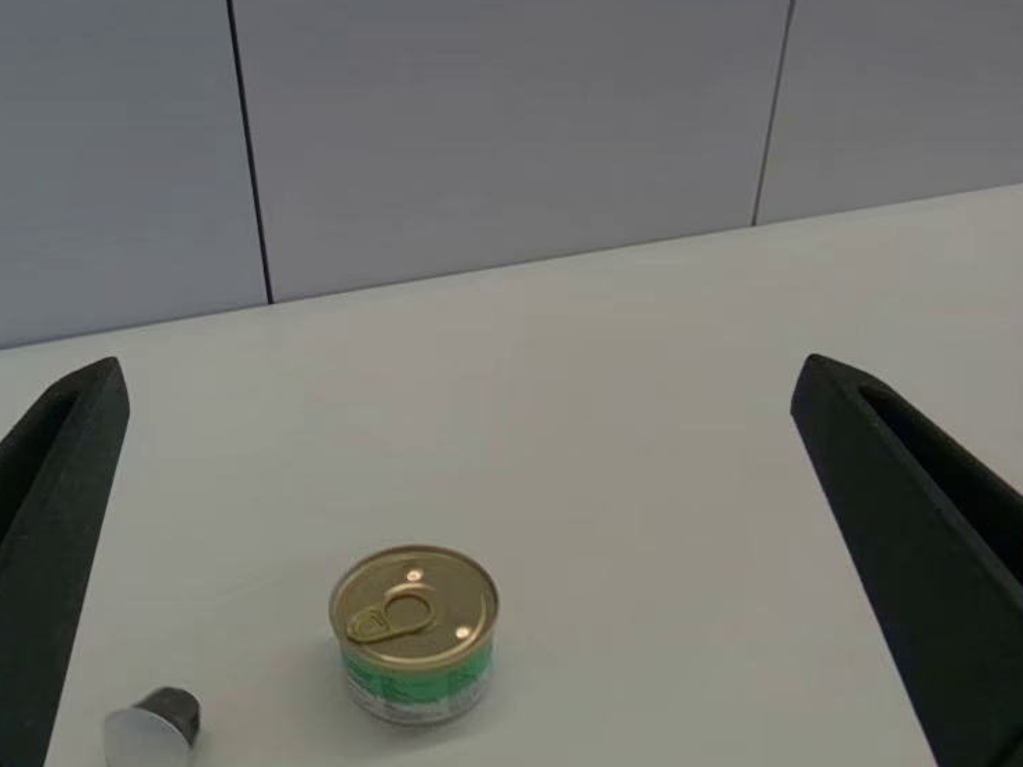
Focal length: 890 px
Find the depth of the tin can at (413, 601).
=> 35.6 cm
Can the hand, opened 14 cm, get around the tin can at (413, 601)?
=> Yes
